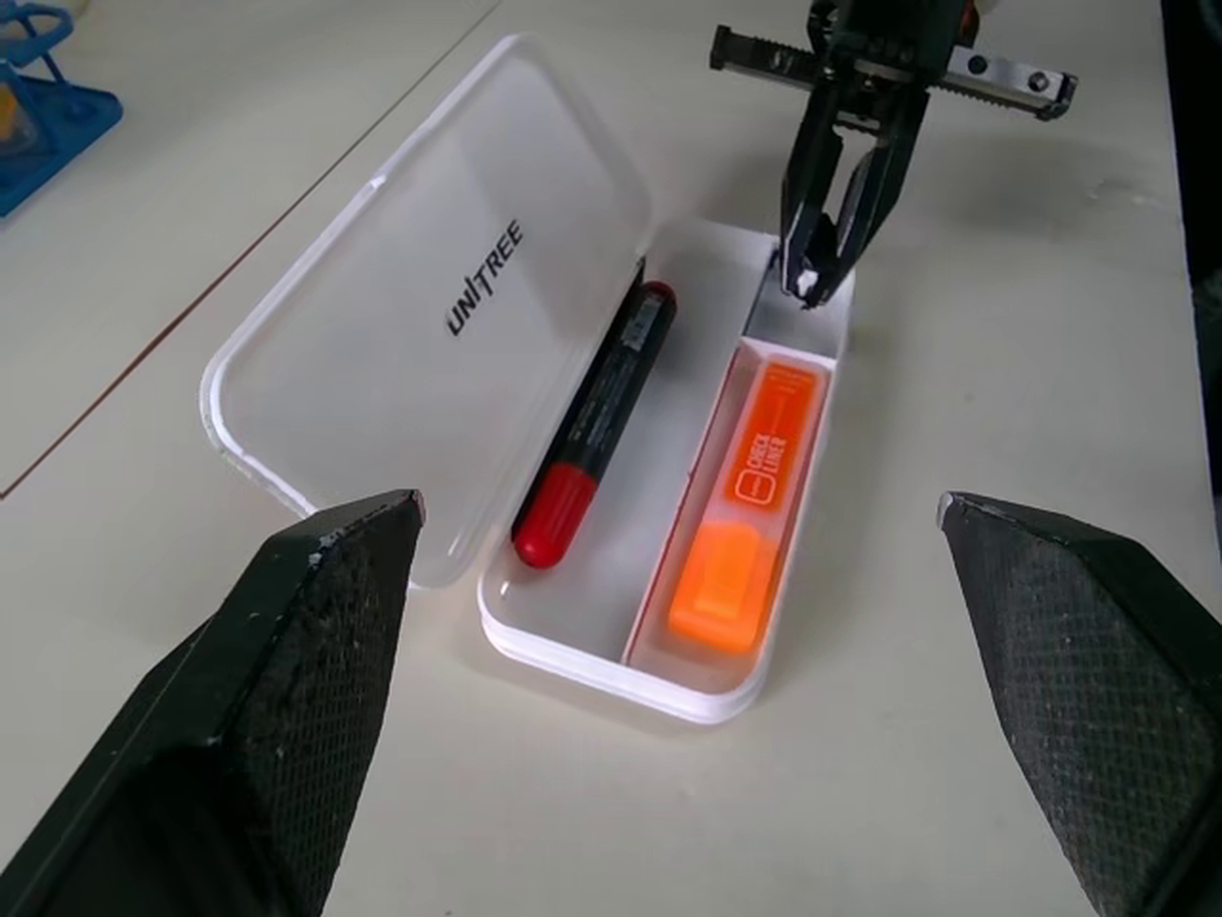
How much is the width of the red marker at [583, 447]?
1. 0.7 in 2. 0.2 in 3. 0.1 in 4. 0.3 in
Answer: 1
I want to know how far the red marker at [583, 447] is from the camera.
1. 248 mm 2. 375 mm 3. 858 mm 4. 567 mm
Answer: 1
